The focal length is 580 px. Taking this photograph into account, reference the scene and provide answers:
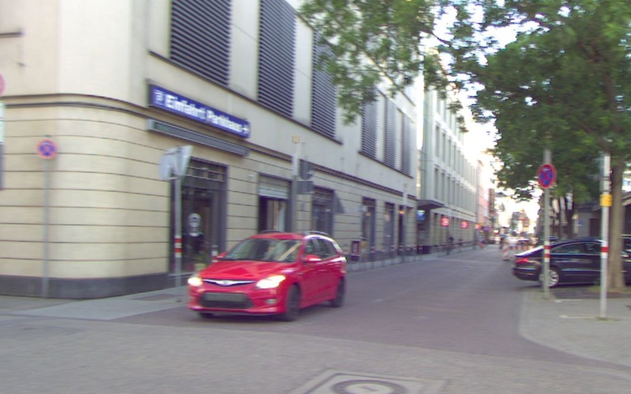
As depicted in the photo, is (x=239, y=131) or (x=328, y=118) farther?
(x=328, y=118)

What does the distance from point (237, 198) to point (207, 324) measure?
10133 millimetres

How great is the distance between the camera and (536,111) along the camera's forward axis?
1386 centimetres

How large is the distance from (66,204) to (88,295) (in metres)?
1.95

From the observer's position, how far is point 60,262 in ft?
43.4

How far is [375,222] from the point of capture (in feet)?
115

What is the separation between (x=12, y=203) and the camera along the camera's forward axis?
542 inches

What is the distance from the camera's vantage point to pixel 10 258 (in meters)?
13.7

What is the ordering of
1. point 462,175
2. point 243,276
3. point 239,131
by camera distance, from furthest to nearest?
point 462,175
point 239,131
point 243,276

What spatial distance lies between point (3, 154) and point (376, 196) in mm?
23890

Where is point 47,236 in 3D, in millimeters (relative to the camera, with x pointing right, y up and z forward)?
(-5774, -847, 13298)

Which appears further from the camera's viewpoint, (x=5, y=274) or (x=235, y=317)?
(x=5, y=274)

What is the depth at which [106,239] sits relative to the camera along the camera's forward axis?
44.5ft

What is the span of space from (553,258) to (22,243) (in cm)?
1409

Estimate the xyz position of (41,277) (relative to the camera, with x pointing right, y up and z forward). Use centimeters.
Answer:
(-593, -170, 1334)

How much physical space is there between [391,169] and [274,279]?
98.0 feet

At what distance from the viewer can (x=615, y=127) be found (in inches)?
573

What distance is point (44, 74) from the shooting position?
1325cm

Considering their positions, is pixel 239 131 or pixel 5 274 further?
pixel 239 131

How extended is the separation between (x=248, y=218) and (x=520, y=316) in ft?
37.0

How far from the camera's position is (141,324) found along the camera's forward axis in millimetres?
9004

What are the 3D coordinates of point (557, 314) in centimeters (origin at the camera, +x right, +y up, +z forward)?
(438, -204, 1012)

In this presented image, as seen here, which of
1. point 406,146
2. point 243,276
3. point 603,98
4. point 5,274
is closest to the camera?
point 243,276
